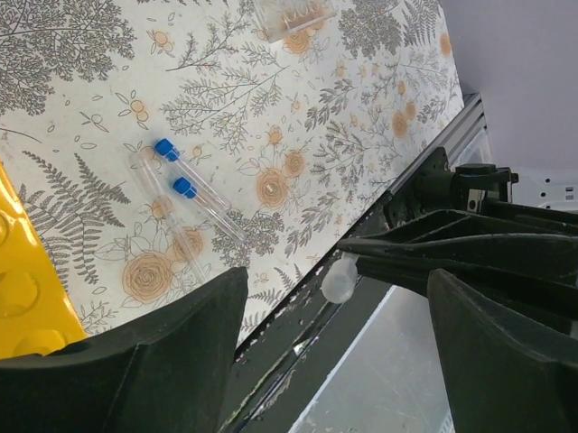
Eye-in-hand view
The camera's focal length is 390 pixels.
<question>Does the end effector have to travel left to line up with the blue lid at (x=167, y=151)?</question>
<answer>Yep</answer>
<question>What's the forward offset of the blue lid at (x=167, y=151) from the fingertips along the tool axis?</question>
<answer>15.8cm</answer>
